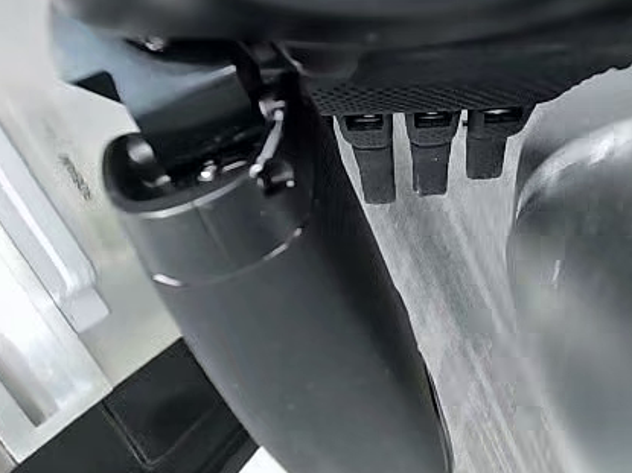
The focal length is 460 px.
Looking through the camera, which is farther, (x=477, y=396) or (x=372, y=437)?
(x=477, y=396)

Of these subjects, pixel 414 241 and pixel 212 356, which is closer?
pixel 212 356

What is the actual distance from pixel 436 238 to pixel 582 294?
0.626 m

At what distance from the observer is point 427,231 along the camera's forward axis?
0.752 metres

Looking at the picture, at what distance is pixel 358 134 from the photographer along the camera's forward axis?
128 millimetres

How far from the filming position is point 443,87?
0.071 metres

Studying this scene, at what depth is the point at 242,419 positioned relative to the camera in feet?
0.276

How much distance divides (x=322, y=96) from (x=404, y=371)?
0.052 m

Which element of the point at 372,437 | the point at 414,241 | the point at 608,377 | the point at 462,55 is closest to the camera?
the point at 462,55

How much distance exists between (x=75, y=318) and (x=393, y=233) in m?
0.542

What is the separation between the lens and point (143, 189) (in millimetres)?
66

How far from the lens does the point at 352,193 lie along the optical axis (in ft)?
0.251

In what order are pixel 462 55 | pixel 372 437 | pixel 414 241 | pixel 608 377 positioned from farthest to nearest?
pixel 414 241, pixel 608 377, pixel 372 437, pixel 462 55

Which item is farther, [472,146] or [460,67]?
[472,146]

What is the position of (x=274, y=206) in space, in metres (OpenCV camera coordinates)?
(-0.005, -0.004, 0.062)

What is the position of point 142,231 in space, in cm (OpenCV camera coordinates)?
(-2.2, -0.1, 6.3)

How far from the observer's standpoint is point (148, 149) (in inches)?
2.61

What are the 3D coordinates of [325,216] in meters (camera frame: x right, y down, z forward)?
(0.001, -0.003, 0.068)

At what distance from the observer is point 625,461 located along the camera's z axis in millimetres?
107

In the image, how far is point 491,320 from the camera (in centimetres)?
75.6

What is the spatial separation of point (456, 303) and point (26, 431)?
2.066 ft

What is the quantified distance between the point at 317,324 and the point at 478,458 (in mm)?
969
